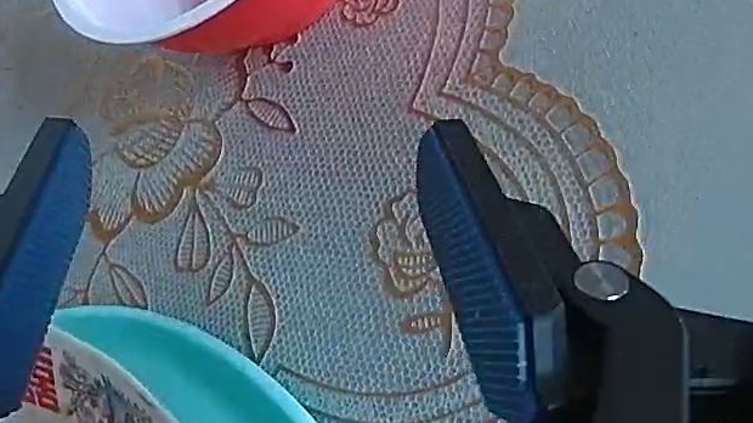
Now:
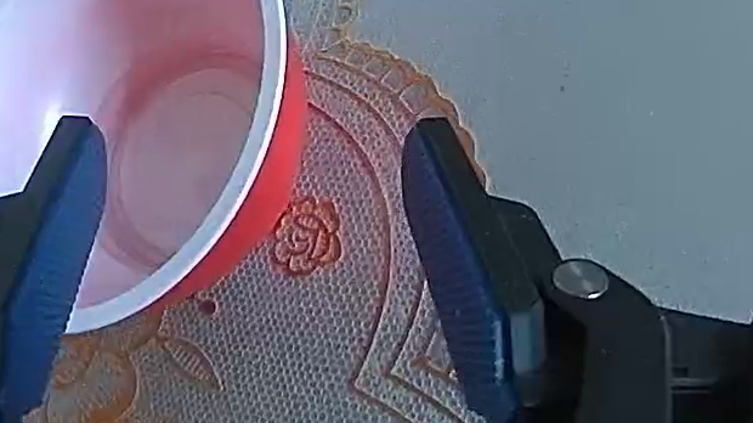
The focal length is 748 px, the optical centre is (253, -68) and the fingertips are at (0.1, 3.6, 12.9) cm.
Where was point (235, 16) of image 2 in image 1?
out of view
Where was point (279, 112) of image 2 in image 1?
out of view
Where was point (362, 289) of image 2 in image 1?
[417, 29]
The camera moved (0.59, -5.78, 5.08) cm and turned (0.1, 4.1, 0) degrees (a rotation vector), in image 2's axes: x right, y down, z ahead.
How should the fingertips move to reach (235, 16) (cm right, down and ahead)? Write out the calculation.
Same point in image 1: out of view, so can't triangulate
Depth ≈ 19.9 cm
Right of the camera = (x - centre x) · depth / focal length = (235 - 253) · 19.9 / 748 = -0.5 cm
Down from the camera = (y - centre y) · depth / focal length = (16 - (-68)) · 19.9 / 748 = 2.2 cm
From the fingertips = (right, down, depth) - fingertips = (-0.5, 2.2, 19.9) - (0.1, 3.6, 12.9) = (-0.6, -1.4, 7.0) cm
Between the fingers? no
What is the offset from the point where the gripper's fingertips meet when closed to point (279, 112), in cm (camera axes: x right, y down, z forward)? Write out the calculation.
Same point in image 1: out of view, so can't triangulate
Depth ≈ 14.4 cm
Right of the camera = (x - centre x) · depth / focal length = (279 - 253) · 14.4 / 748 = 0.5 cm
Down from the camera = (y - centre y) · depth / focal length = (112 - (-68)) · 14.4 / 748 = 3.5 cm
From the fingertips = (right, down, depth) - fingertips = (0.5, 3.5, 14.4) - (0.1, 3.6, 12.9) = (0.4, -0.1, 1.5) cm
Between the fingers? maybe
